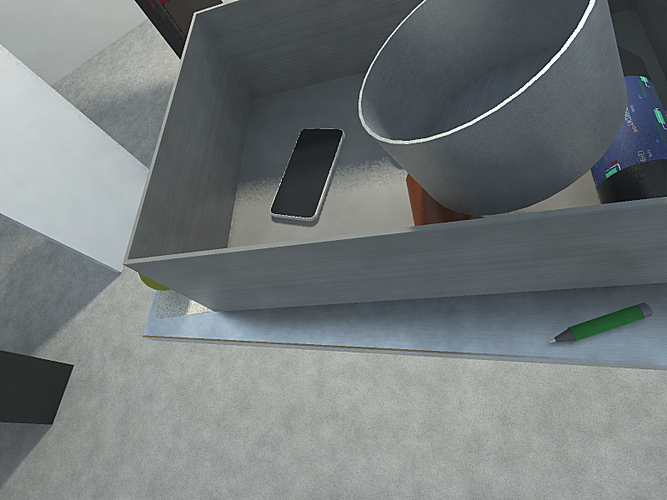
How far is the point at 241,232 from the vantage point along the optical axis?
1.974 ft

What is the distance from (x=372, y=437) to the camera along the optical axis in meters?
1.24

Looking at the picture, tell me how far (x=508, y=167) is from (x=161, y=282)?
37.6 cm

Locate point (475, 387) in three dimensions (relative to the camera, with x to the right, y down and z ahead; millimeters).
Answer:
(429, 414, 1213)

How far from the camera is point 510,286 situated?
0.43 meters

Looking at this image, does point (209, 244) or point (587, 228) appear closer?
point (587, 228)

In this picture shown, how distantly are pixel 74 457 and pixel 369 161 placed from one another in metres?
1.69

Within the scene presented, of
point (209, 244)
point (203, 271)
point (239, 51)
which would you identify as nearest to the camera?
point (203, 271)

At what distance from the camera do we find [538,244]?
34.0 centimetres

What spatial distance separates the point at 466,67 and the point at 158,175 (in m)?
0.37

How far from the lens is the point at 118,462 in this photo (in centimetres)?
147.1

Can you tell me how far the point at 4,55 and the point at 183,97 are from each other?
4.584ft

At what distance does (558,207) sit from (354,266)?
10.25 inches

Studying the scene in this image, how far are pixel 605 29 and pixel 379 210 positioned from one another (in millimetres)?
311

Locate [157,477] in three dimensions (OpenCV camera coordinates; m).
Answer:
(-0.613, 0.793, 1.403)

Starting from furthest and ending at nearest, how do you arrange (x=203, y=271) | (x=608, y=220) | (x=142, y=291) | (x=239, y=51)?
(x=142, y=291) → (x=239, y=51) → (x=203, y=271) → (x=608, y=220)

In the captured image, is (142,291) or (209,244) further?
(142,291)

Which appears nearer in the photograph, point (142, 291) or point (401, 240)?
point (401, 240)

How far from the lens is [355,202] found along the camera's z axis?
56.0 centimetres

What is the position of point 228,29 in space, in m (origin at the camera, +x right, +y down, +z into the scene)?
(-0.157, -0.331, 0.603)

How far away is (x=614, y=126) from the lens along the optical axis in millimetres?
317

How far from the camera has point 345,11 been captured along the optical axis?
0.57 metres

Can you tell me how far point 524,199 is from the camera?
0.34 metres
